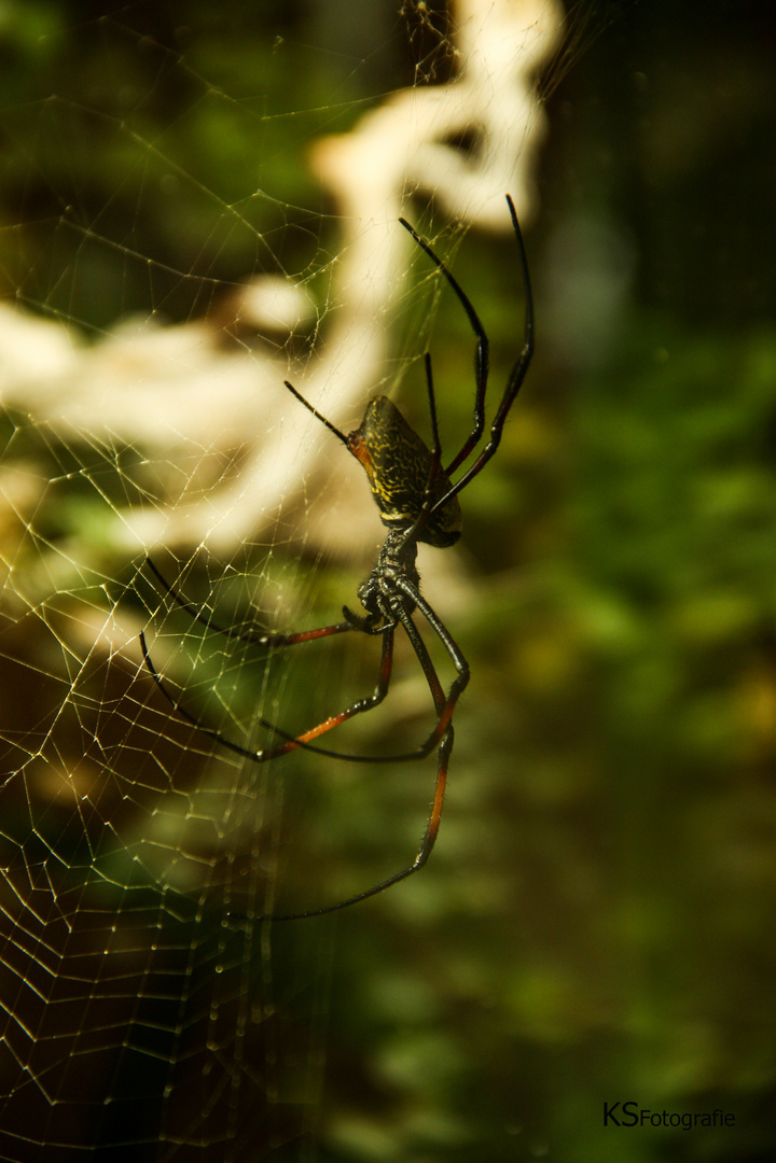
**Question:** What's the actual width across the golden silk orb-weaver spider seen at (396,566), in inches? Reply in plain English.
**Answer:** The golden silk orb-weaver spider seen at (396,566) has a width of 1.8 inches.

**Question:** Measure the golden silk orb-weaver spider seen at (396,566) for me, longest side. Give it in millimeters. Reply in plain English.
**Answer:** At full length, the golden silk orb-weaver spider seen at (396,566) measures close to 110 millimeters.

